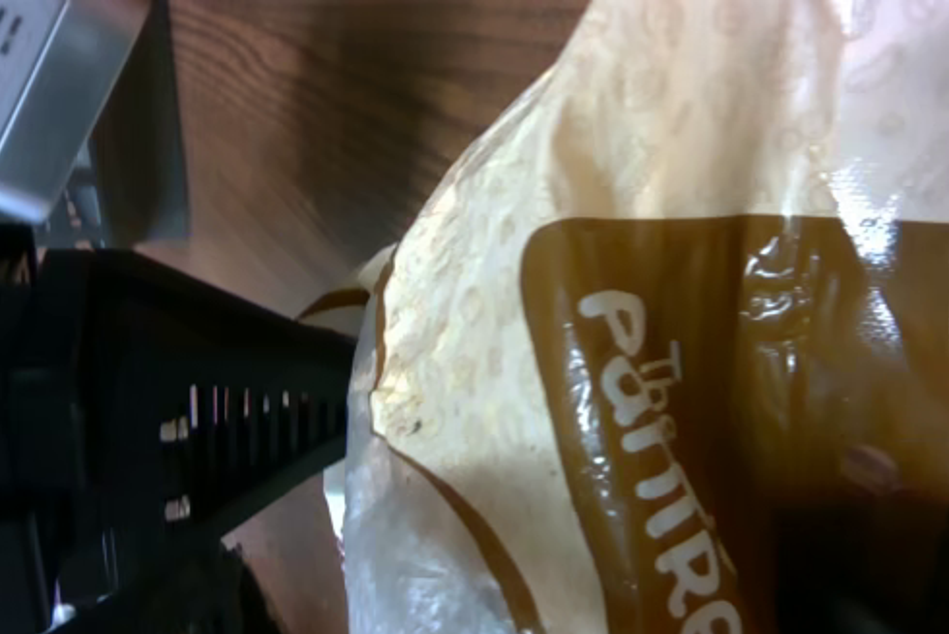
**Question:** Please report the distance between the fingertips and the packet.
**Answer:** The distance from the fingertips to the packet is 1.6 inches.

